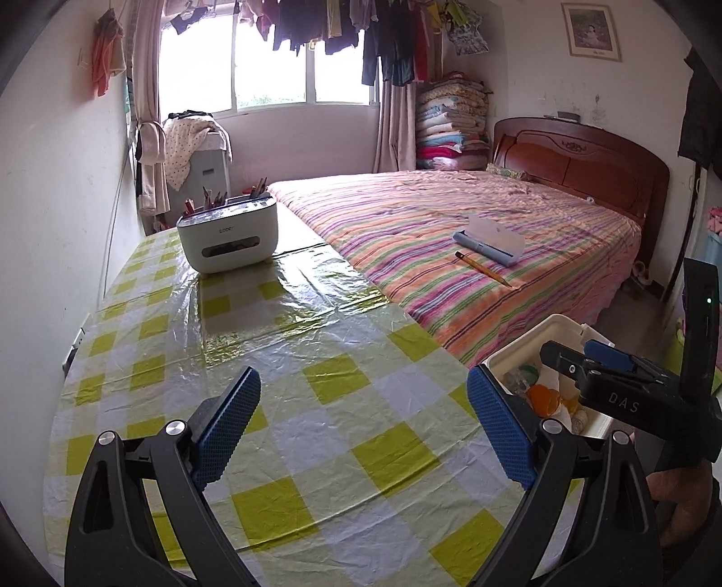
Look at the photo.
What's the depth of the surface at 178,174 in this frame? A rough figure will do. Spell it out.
one hundred fifty centimetres

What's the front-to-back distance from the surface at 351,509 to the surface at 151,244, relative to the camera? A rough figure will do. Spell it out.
fifty-three centimetres

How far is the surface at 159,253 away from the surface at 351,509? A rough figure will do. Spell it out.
seventy-nine centimetres

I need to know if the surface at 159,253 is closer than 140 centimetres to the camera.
yep

